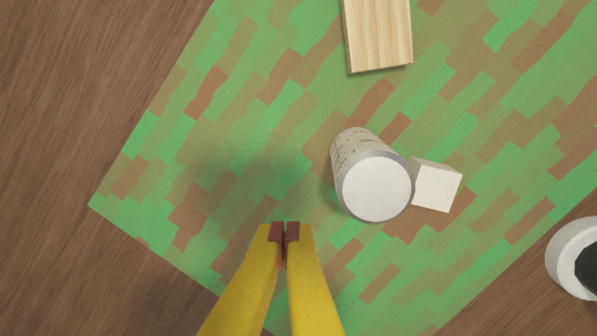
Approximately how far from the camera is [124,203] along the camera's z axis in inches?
14.77

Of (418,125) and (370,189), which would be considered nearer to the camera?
(370,189)

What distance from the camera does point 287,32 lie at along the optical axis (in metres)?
0.319

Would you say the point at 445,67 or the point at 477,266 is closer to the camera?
the point at 445,67

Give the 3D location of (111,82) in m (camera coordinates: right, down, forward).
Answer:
(-0.201, -0.092, 0.345)

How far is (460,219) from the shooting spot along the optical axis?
0.353 meters

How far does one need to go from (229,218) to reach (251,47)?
189 mm

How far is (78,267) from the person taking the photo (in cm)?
40.4

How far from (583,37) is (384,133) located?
201 millimetres

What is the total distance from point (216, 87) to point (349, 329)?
0.326 meters

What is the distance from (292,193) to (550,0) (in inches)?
12.14

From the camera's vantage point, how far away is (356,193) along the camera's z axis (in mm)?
214

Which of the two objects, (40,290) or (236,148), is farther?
(40,290)

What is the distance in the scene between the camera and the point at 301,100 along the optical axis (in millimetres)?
334

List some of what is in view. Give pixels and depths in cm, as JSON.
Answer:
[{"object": "cube", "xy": [434, 184], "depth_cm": 30.5}, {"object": "can", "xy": [370, 177], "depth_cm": 21.1}]

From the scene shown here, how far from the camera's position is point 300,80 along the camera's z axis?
329 mm

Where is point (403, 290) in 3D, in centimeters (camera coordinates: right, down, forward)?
(12.4, 14.5, 37.9)

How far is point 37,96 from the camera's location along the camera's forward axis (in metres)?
0.354
